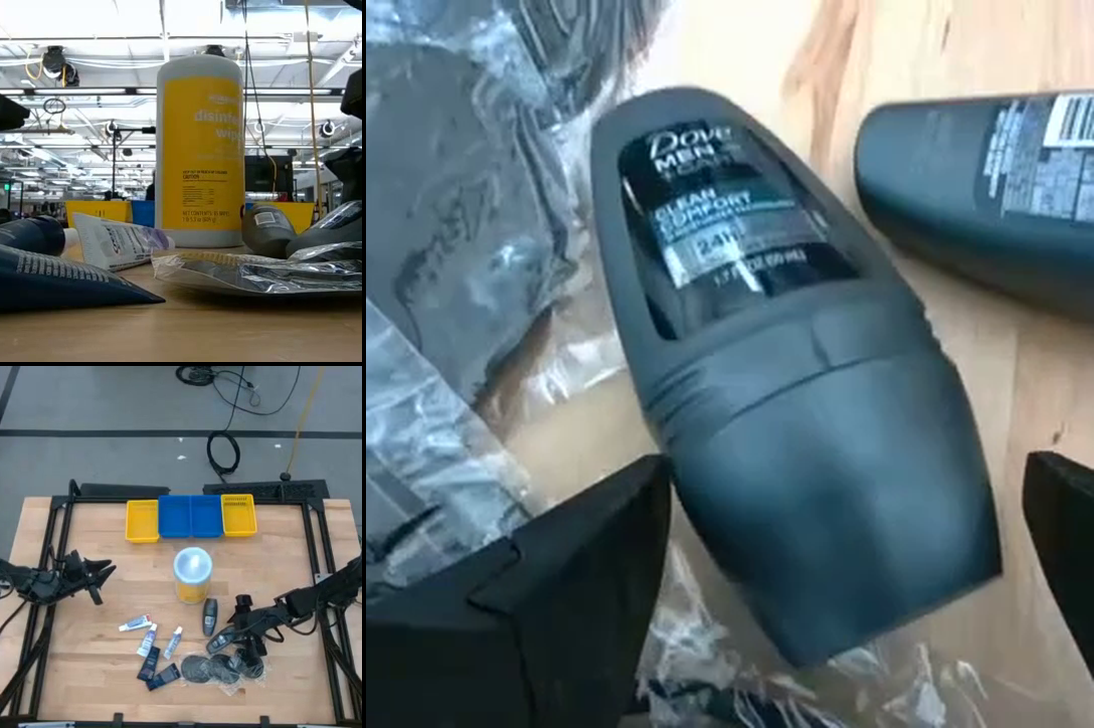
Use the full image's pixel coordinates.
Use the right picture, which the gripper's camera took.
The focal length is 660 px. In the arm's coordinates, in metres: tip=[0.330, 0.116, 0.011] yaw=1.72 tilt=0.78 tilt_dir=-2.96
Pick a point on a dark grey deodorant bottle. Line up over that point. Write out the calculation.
Dark grey deodorant bottle: at (789, 466)
Going straight down, the gripper lands at: (844, 477)
Gap right in the picture ≈ -0.009 m
Gap up in the picture ≈ -0.004 m
Picture right, in the arm's axes = (cos(yaw), sin(yaw)) = (cos(1.72), sin(1.72)) = (-0.149, 0.989)
Picture up, in the arm's axes = (-sin(yaw), cos(yaw)) = (-0.989, -0.149)
Move = gap right × picture right + gap up × picture up = -0.009 × (-0.149, 0.989) + (-0.004) × (-0.989, -0.149) = (0.005, -0.008) m
New position = tip + move = (0.330, 0.116) + (0.005, -0.008) = (0.335, 0.108) m
Distance to move = √(0.005² + (-0.008)²) = 0.009 m
Lined up before the move (within 0.02 m)? 0.009 < 0.02, so yes
